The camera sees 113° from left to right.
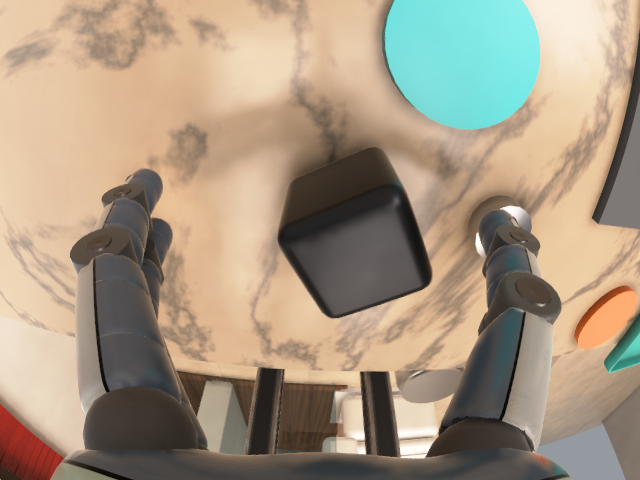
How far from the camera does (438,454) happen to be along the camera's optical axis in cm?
4.7

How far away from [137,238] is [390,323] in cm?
17.4

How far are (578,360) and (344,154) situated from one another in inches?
103.23

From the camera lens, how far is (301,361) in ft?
0.778

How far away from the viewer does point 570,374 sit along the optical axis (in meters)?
1.837

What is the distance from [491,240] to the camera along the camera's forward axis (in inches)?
4.45

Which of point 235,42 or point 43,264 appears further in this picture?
point 43,264

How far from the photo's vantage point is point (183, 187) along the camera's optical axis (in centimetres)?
15.9

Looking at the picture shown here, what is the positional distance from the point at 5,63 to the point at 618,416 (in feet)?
17.071

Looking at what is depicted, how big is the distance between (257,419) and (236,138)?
35.14 inches

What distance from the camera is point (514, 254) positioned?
0.307 feet

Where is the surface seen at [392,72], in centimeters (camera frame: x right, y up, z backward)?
(3.0, 7.0, -12.1)

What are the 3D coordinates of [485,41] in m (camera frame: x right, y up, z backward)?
(0.071, 0.086, -0.110)

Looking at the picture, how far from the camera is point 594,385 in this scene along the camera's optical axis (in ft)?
6.638

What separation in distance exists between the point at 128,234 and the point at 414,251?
92 millimetres

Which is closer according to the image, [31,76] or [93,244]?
[93,244]

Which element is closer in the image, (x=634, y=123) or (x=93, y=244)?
(x=93, y=244)

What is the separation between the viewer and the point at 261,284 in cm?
19.4

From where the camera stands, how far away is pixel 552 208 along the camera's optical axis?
162mm

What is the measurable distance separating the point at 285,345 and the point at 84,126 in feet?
0.637

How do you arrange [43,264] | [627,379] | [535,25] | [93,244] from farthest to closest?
[627,379]
[43,264]
[535,25]
[93,244]

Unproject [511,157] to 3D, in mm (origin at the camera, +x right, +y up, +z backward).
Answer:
(100, 43, -147)

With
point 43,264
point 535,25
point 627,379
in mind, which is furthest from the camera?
point 627,379
